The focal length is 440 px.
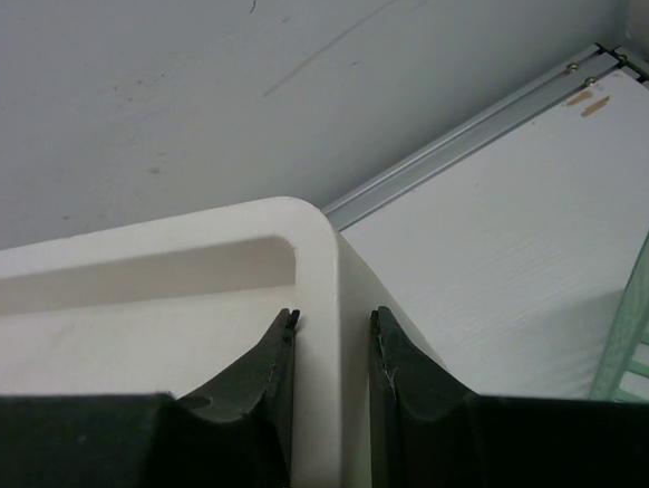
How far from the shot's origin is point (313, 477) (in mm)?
113

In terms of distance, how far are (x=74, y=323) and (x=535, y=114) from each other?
1.496ft

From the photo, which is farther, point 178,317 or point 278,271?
point 178,317

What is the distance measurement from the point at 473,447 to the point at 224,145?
0.422 metres

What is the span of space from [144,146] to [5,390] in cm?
23.6

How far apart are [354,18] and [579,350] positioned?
0.331 meters

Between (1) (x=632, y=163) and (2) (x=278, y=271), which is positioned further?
(1) (x=632, y=163)

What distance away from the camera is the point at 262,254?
16.7 centimetres

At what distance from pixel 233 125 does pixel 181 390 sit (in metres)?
0.290

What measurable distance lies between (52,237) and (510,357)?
44.3 cm

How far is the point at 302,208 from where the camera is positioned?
15.6 cm

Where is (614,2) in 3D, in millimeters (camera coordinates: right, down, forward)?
(308, -256, 457)

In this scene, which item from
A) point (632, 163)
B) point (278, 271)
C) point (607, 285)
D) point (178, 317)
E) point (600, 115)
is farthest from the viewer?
point (600, 115)

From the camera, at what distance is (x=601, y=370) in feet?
0.997

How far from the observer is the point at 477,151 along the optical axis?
1.536 feet

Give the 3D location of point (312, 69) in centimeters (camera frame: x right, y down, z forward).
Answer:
(-1.1, -16.0, 40.5)

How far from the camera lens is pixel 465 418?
0.040 meters

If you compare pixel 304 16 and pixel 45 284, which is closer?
pixel 45 284

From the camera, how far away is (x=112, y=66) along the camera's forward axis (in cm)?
34.6

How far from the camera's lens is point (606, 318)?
1.086 ft

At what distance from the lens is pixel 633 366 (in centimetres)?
30.7

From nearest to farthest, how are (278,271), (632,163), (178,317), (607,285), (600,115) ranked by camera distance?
(278,271), (178,317), (607,285), (632,163), (600,115)

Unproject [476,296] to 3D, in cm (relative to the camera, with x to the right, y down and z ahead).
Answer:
(13.4, 4.6, 38.2)
